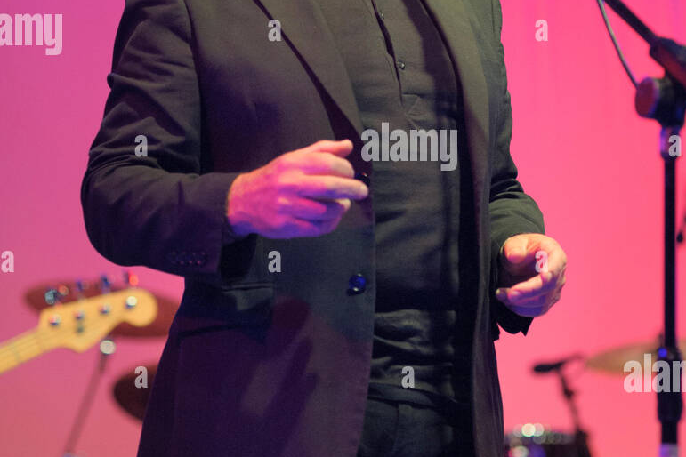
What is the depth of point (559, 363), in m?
4.47
